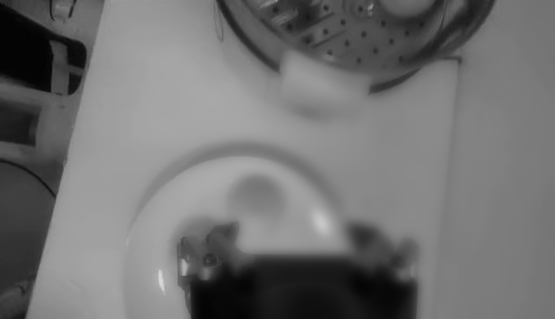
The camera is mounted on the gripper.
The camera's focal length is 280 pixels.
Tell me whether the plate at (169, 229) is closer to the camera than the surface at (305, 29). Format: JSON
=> {"estimate": false}
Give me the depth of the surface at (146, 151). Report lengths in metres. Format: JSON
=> {"estimate_m": 0.407}
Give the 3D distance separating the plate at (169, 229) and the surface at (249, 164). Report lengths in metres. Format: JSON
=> {"estimate_m": 0.142}
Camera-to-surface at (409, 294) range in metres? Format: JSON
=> {"estimate_m": 0.140}
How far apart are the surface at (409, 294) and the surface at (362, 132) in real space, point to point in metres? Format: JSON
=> {"estimate_m": 0.356}
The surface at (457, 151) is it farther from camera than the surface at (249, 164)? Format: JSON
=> {"estimate": true}
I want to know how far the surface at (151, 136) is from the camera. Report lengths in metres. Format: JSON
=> {"estimate_m": 0.410}
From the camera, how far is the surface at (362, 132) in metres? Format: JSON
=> {"estimate_m": 0.470}
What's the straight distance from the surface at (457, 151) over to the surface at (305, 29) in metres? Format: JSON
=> {"estimate_m": 0.351}
